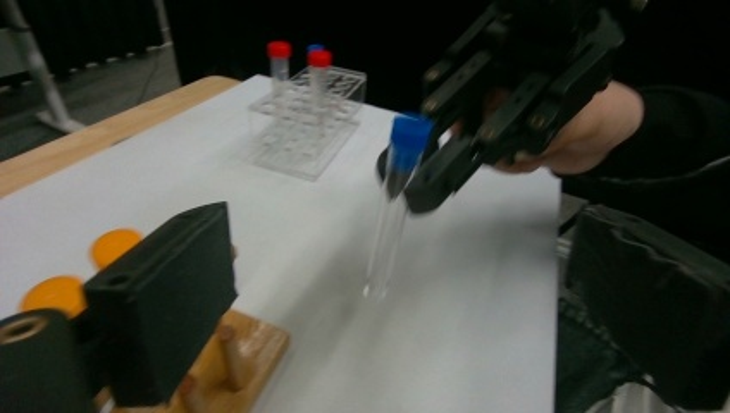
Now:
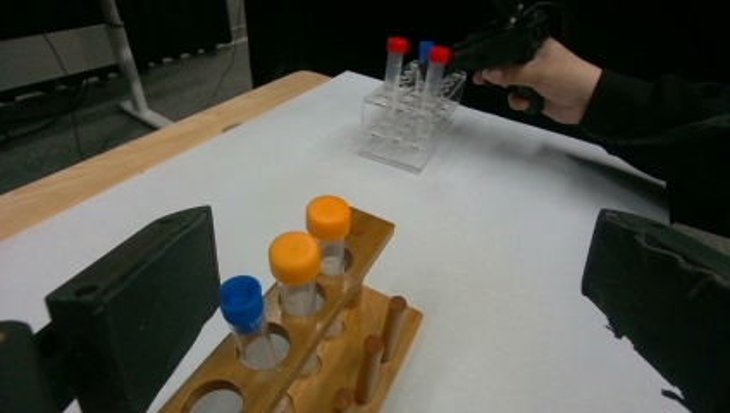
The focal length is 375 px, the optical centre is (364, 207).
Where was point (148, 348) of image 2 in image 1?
on the gripper
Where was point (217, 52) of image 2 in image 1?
[149, 55]
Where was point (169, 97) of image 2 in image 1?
[95, 105]
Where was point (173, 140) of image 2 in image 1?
[51, 158]
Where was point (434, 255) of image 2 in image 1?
[317, 267]
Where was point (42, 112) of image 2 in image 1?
out of view
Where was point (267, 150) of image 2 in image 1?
[154, 165]
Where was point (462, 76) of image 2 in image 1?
[360, 77]
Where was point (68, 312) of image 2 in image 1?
on the gripper
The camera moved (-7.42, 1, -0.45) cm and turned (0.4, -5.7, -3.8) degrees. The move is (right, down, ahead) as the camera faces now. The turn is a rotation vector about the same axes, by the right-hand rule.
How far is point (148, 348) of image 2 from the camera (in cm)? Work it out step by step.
In image 1: it moves with the camera, so can't triangulate
Depth ≈ 6.3 cm
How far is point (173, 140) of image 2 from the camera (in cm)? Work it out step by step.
In image 1: (51, 158)
Lens distortion: small
With the camera's turn undone = (51, 158) rotated by (-0.4, 5.7, 3.8) degrees = (113, 146)
Disparity in x = 113 - 173 = -60 px
Pixels from centre = 113 - 364 = -251 px
Depth = (focal length * move right - pixels from centre * move ahead) / disparity = (375 * (-7.42) - (-251) * (-0.45)) / (-60) = (-2782.5 - 112.95) / (-60) = -2895.45 / (-60) = 48.3 cm
